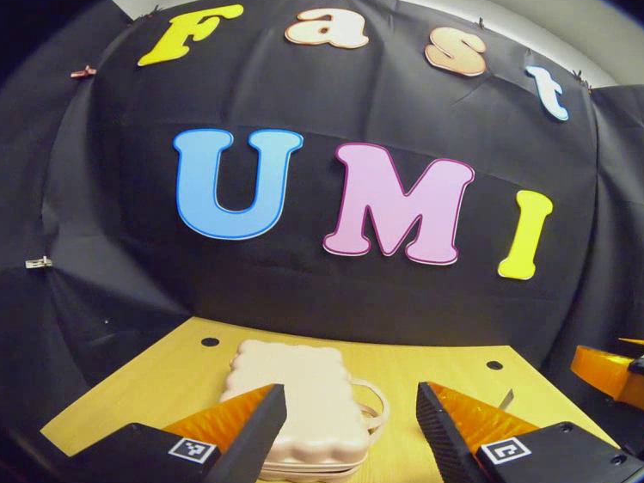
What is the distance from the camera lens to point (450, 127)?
0.660 meters

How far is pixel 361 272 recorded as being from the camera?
71.7 cm

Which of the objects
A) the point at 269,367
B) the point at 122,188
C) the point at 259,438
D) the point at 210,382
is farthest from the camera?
the point at 122,188

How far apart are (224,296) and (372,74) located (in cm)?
83.8

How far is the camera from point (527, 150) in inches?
26.05

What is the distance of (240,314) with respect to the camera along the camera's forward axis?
30.97 inches

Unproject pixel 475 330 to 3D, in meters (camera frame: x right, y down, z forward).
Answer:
(0.486, 0.320, 0.739)

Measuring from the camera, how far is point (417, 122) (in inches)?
25.72

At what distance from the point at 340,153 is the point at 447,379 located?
738 mm

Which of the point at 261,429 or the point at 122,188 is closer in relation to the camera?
the point at 261,429

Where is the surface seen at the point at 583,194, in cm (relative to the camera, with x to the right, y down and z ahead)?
(96.0, -23.0, 66.5)

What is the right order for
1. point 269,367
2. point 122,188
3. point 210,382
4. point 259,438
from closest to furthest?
1. point 259,438
2. point 269,367
3. point 210,382
4. point 122,188

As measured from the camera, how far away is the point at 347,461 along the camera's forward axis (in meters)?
0.254

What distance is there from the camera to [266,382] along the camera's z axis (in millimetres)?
378

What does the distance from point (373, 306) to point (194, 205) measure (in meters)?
0.577

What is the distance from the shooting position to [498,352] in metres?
0.725

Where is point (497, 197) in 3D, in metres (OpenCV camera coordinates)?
(0.503, -0.157, 0.675)

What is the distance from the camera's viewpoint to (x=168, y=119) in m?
0.623

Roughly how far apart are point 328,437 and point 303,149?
67.5 centimetres

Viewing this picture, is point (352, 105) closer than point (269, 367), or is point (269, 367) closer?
point (269, 367)

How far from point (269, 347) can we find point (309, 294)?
26.2 centimetres

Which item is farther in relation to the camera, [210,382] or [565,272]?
[565,272]

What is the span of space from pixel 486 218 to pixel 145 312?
111.2 centimetres
